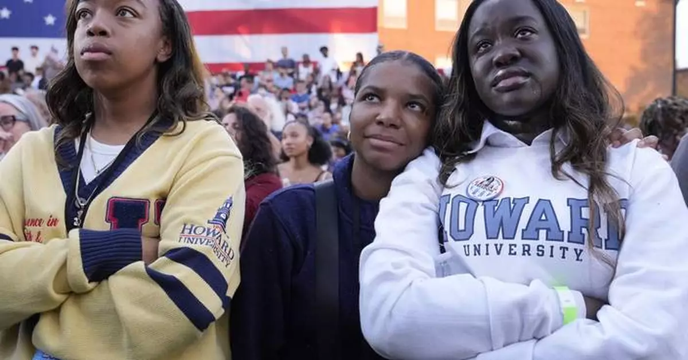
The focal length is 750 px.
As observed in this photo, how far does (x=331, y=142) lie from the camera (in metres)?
7.91

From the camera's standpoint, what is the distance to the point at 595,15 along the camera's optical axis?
12.6 metres

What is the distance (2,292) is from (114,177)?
40cm

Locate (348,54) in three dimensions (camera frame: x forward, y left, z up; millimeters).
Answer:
(6953, -40, 1161)

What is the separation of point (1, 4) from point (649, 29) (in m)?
8.71

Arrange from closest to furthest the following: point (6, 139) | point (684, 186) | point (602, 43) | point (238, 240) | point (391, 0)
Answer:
1. point (238, 240)
2. point (684, 186)
3. point (6, 139)
4. point (602, 43)
5. point (391, 0)

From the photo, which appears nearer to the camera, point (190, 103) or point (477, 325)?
point (477, 325)

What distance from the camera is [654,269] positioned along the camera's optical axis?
1684mm

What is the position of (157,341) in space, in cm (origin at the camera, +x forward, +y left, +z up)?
(178, 44, -38)

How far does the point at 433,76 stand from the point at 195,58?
28.9 inches

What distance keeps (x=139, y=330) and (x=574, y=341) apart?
99 cm

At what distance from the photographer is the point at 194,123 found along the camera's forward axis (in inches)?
85.3

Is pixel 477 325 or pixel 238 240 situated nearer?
pixel 477 325

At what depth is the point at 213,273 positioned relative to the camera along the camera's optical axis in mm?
1892

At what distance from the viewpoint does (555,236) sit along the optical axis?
178cm

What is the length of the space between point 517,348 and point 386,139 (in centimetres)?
72

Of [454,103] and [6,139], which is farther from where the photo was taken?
[6,139]

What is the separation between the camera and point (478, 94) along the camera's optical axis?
2117 mm

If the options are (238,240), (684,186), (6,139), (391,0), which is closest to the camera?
(238,240)

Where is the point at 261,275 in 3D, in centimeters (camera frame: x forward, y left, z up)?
(210, 23, -27)

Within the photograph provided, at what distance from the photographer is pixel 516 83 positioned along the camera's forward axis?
76.8 inches

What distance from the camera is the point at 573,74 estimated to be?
6.61 feet

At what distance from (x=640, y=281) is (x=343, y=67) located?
6.56m
